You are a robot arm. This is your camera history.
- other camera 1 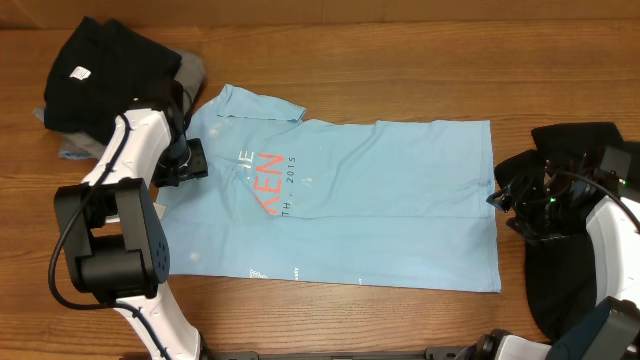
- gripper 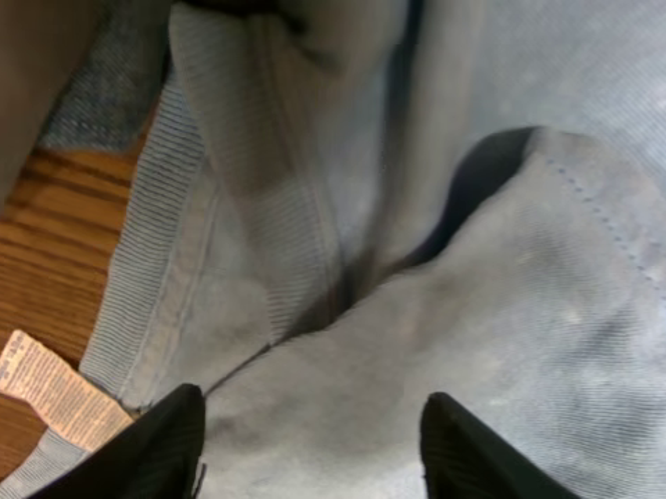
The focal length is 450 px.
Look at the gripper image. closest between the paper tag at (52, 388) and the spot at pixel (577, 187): the spot at pixel (577, 187)
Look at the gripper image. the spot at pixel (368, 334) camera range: 11.9 centimeters
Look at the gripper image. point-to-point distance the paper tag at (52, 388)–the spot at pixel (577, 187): 15.8 centimeters
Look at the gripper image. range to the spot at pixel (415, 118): 9.5 centimeters
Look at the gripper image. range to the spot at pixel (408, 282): 11.2 centimeters
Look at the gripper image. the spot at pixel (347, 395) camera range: 12.7 centimeters
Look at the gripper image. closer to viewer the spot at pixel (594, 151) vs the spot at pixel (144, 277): the spot at pixel (594, 151)
